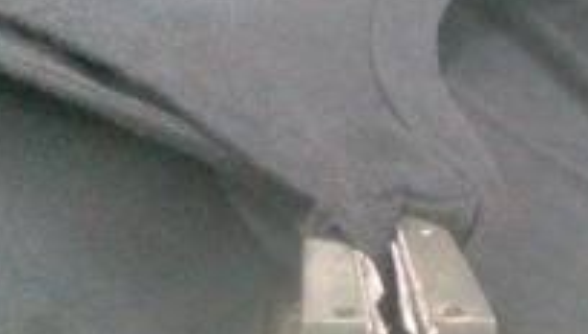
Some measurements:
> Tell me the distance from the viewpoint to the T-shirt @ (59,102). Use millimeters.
162
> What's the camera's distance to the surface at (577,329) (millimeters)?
170
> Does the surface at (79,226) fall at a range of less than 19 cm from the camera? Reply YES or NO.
YES.
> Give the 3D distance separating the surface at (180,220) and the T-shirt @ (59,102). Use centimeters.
4.3
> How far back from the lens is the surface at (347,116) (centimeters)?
15.0
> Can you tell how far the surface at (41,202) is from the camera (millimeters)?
147
